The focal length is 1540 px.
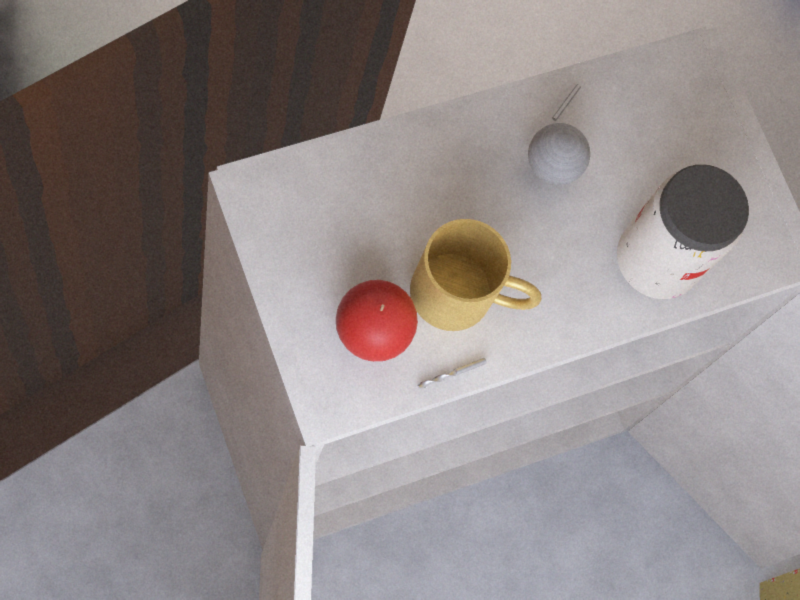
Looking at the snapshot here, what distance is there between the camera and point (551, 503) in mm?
2011

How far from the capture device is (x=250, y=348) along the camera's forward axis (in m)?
1.48

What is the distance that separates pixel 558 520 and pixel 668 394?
0.26 metres

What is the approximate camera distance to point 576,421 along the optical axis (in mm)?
1809

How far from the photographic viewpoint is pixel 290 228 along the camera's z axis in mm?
1382

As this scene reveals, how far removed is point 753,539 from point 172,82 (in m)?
0.95

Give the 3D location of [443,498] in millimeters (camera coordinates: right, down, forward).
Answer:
(56, 256, 1993)

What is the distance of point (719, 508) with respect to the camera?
199.1 centimetres

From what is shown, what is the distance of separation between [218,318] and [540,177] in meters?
0.42

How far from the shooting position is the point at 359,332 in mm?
1302

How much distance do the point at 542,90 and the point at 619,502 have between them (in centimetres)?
74.7

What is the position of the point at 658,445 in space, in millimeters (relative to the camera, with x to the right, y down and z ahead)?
(336, 189, 2005)

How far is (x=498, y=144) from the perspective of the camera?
1.44 metres

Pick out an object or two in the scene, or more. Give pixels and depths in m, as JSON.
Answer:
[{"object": "ball", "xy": [559, 154], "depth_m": 1.381}]

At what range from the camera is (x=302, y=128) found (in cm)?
245.9

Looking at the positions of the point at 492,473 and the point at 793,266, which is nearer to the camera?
the point at 793,266

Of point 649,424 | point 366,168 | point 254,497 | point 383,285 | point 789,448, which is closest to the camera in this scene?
point 383,285

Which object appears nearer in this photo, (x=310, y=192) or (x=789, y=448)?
(x=310, y=192)
